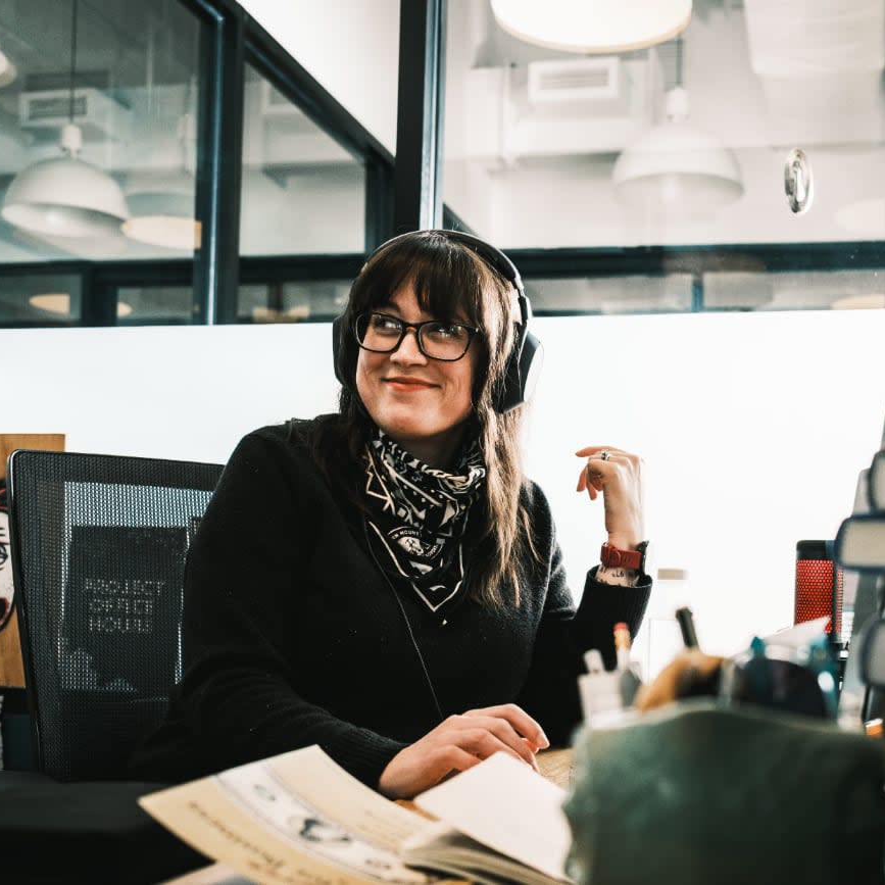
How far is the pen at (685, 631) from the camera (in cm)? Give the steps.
Edge pixels: (682, 606), (691, 650)
Actual span across the view: about 2.4 cm
Apparent span = sqrt((691 - 682)^2 + (650 - 606)^2) = 45 px
Focal length: about 1060 px
Depth = focal length * actual span / apparent span = 1060 * 2.4 / 45 = 56.5 cm
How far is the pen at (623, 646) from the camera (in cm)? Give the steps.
Edge pixels: (620, 622), (625, 669)
Actual span across the view: about 2.7 cm
Apparent span = sqrt((625 - 620)^2 + (669 - 622)^2) = 47 px
Depth = focal length * actual span / apparent span = 1060 * 2.7 / 47 = 60.9 cm
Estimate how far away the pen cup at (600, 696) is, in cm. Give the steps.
Edge pixels: (600, 671), (606, 718)
Actual span across the view: about 2.3 cm
Apparent span = sqrt((606 - 600)^2 + (718 - 671)^2) = 47 px
Depth = focal length * actual span / apparent span = 1060 * 2.3 / 47 = 51.9 cm
